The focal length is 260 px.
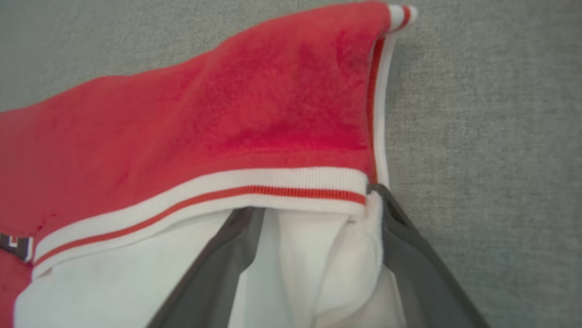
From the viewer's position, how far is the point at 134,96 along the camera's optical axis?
129mm

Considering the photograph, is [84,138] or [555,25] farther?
[84,138]

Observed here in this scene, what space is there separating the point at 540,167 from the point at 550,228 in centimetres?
1.9

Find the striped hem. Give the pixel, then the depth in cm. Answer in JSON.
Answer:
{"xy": [206, 193], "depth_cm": 10.1}

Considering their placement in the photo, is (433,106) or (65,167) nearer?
(433,106)

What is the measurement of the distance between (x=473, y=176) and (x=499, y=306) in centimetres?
4.2

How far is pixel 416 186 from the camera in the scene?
0.09 meters

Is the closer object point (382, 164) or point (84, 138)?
point (382, 164)

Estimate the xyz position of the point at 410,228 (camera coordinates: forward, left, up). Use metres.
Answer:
(0.078, -0.037, -0.020)

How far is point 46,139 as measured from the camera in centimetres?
14.5

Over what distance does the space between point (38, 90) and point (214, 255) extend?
0.23 metres

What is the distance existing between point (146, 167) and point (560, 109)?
0.521 ft

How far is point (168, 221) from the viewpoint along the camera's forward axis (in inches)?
4.23

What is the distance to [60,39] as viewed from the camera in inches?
8.22

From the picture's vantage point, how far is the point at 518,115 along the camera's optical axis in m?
0.08

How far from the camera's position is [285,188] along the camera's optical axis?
9.3 centimetres

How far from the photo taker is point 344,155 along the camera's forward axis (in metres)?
0.09

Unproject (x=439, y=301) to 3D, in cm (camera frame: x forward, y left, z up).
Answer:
(6.0, -3.6, -3.3)
